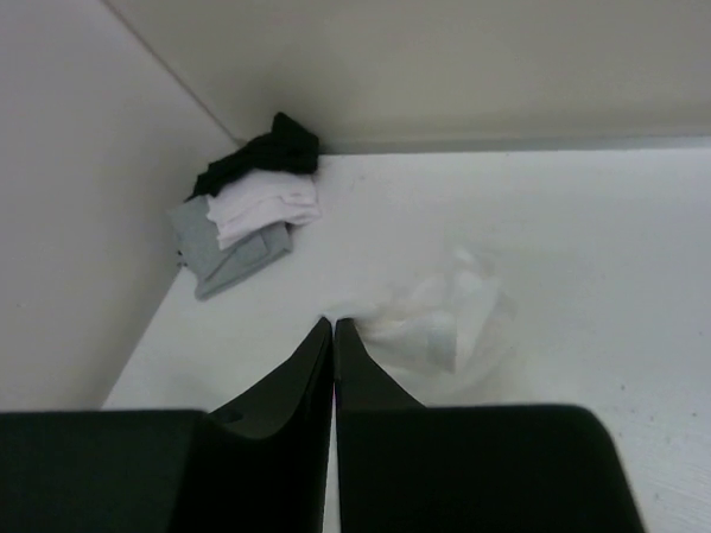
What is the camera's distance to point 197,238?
746 millimetres

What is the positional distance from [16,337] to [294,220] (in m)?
0.450

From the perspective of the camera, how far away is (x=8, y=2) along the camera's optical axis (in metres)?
0.621

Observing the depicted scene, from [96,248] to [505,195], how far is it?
2.102ft

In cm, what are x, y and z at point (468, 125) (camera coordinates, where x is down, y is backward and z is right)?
(-19.1, -63.1, 15.2)

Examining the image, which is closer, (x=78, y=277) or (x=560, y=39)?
(x=560, y=39)

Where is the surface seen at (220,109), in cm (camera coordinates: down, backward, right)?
(-29.2, -86.3, -25.2)

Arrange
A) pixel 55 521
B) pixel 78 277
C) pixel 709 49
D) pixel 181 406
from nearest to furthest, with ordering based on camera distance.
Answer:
pixel 55 521 → pixel 709 49 → pixel 181 406 → pixel 78 277

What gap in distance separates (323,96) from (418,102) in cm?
15.6

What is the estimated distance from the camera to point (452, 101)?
0.602m

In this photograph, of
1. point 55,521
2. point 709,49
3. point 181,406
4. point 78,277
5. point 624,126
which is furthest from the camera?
point 78,277

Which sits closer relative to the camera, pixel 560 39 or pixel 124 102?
pixel 560 39

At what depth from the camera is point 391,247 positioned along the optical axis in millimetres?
610

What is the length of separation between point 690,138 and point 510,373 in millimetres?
313

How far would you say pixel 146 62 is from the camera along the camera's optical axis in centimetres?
78.6

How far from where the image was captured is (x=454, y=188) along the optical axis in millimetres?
609

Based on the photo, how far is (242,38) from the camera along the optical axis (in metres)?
0.658

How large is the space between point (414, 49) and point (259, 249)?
0.348 metres

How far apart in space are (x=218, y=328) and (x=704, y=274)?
0.592 meters

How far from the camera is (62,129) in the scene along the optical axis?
0.694 meters

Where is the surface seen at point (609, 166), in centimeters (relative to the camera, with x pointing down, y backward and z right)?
(-11.1, -51.7, 28.2)

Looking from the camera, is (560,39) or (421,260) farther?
(421,260)

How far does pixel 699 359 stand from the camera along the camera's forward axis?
388 mm
